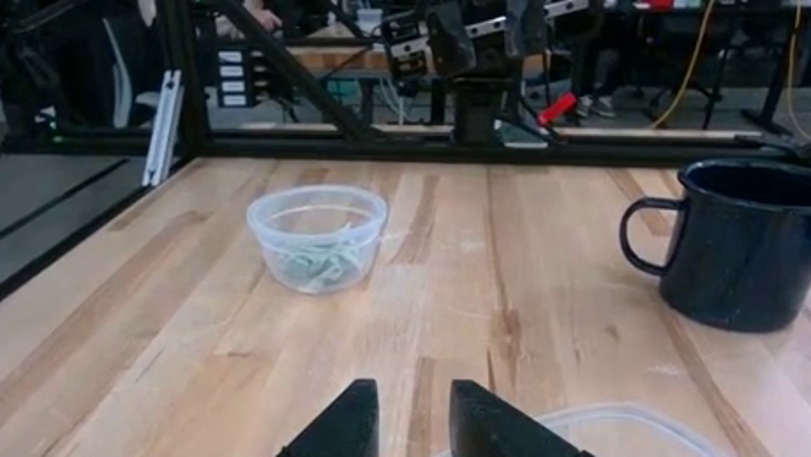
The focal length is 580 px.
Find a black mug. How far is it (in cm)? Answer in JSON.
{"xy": [744, 246], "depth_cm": 36.6}
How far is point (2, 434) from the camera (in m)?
0.32
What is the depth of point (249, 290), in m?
0.46
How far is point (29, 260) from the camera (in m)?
0.51
